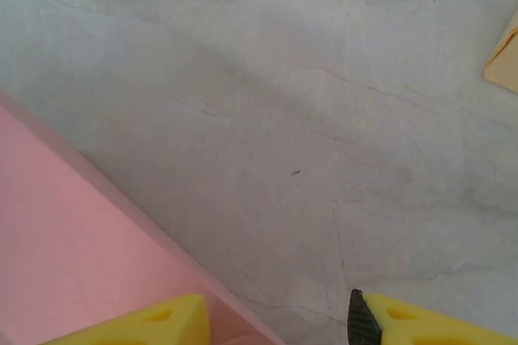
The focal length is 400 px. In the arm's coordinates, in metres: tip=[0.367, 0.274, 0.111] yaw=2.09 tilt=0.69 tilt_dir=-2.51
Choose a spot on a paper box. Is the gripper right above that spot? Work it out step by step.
Paper box: pixel (57, 255)
Going straight down, the gripper lands at: (299, 286)
Error right in the image ≈ -0.059 m
Error up in the image ≈ 0.014 m
Image right, in the arm's axes = (cos(yaw), sin(yaw)) = (cos(2.09), sin(2.09)) = (-0.496, 0.868)
Image up, in the arm's axes = (-sin(yaw), cos(yaw)) = (-0.868, -0.496)
Move = error right × image right + error up × image up = -0.059 × (-0.496, 0.868) + 0.014 × (-0.868, -0.496) = (0.017, -0.058) m
New position = tip + move = (0.367, 0.274) + (0.017, -0.058) = (0.384, 0.216) m
Distance to move = √(0.017² + (-0.058)²) = 0.060 m
Lined up (within 0.02 m)? 0.060 ≥ 0.02, so no
